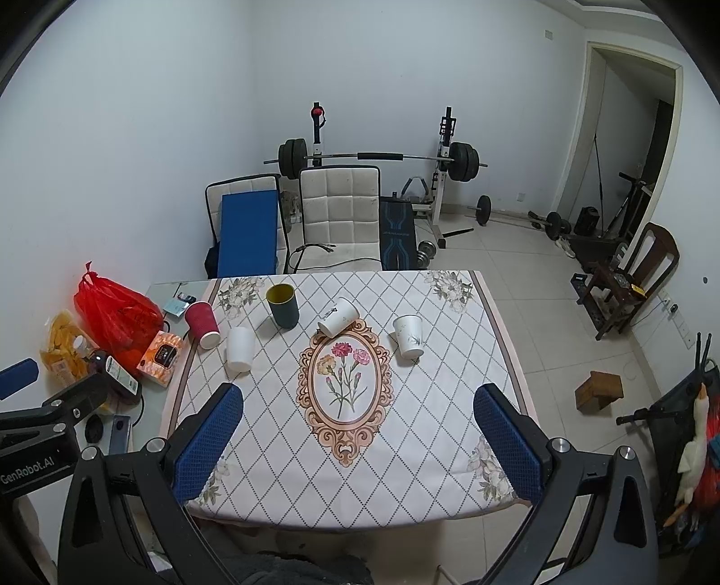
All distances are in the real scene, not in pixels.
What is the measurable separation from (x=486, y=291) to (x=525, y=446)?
854mm

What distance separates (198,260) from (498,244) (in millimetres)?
2509

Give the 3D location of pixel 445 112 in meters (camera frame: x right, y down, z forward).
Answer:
(0.768, -1.686, 1.921)

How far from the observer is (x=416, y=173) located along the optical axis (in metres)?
2.366

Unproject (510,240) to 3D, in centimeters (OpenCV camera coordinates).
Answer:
(155.7, -63.7, 245.9)

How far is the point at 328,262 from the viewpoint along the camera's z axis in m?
1.434

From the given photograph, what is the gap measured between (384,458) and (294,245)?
1.511 meters

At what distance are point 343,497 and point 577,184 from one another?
3654 millimetres

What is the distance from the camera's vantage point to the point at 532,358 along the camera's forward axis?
59.64 inches

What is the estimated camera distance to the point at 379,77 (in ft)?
5.568

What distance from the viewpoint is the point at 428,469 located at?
1.587ft

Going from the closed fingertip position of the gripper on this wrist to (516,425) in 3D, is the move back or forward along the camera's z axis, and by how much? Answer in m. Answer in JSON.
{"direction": "back", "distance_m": 0.053}

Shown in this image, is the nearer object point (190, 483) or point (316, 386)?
point (190, 483)

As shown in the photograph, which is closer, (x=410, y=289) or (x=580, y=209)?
(x=410, y=289)

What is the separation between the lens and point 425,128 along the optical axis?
6.716ft

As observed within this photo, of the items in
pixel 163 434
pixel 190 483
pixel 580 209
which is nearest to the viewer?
pixel 190 483

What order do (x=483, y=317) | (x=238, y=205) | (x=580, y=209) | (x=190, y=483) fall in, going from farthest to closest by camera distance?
(x=580, y=209), (x=238, y=205), (x=483, y=317), (x=190, y=483)

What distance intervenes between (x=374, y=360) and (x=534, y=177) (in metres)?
2.978

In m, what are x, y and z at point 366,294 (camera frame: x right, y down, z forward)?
(0.023, -0.028, 0.824)

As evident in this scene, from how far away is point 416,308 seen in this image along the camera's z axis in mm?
786

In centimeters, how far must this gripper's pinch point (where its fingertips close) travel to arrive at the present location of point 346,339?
58.7

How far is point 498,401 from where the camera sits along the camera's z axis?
9.0 cm

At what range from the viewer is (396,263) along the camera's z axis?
6.192ft

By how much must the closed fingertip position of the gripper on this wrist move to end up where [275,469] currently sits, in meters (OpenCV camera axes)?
(-0.173, 0.309, 0.353)

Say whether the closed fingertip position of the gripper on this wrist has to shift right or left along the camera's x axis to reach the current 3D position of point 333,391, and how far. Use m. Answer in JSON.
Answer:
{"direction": "left", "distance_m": 0.058}

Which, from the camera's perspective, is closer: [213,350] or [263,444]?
[263,444]

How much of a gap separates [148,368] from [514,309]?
2130 mm
